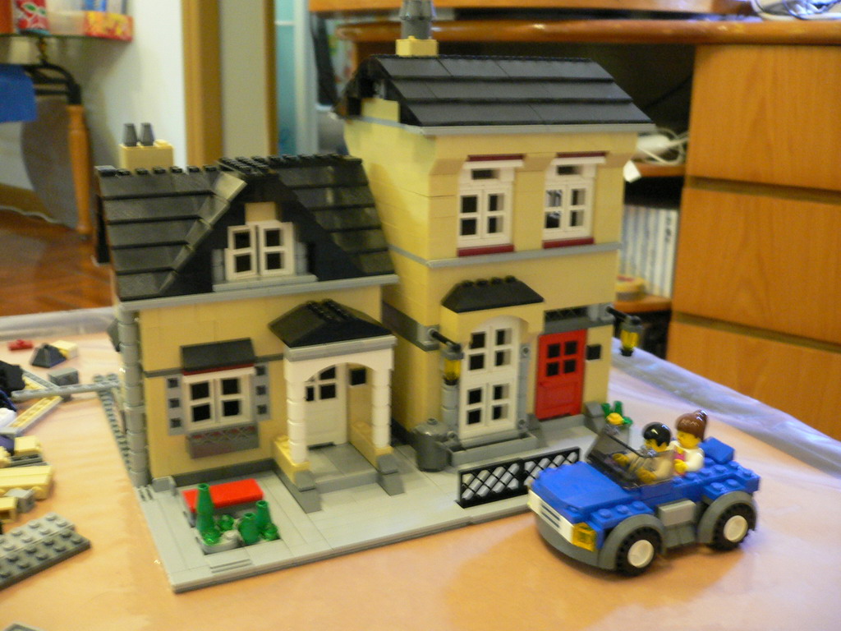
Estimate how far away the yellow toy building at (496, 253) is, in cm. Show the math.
Endpoints: (431, 41), (431, 470)
True span ~ 22.4 cm
Span in pixels = 470 - 41 = 429 px
Focal length ~ 850 px
Depth = focal length * true span / span in pixels = 850 * 22.4 / 429 = 44.4 cm
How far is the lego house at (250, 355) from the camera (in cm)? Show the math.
Endpoints: (310, 154), (310, 512)
True span ~ 16.8 cm
Span in pixels = 512 - 154 = 358 px
Depth = focal length * true span / span in pixels = 850 * 16.8 / 358 = 39.9 cm
